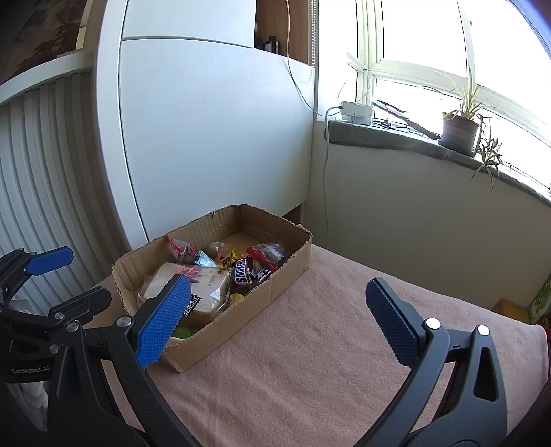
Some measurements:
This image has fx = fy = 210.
Who is nearer to the camera, the white cabinet at (214, 131) or the pink cloth-covered bench at (310, 361)?
=> the pink cloth-covered bench
Please report the distance between the lens and the spot at pixel (269, 240).
=> 37.1 centimetres
From the camera, how far is the spot at pixel (283, 228)?
=> 34.4 centimetres
Is it the case that the spot at pixel (230, 157) lies farther from the camera than the spot at pixel (380, 365)? Yes or no?
=> yes
Between the spot at pixel (184, 263) and the spot at pixel (388, 158), which is nearer the lens?
=> the spot at pixel (184, 263)
Depth to the spot at pixel (368, 279), please.
=> 30.3 centimetres
